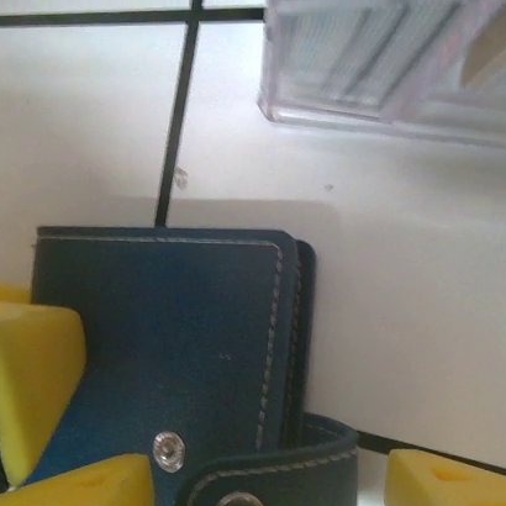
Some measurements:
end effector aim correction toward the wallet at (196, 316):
left 0.016 m; up 0.019 m
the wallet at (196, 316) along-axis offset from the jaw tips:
0.030 m
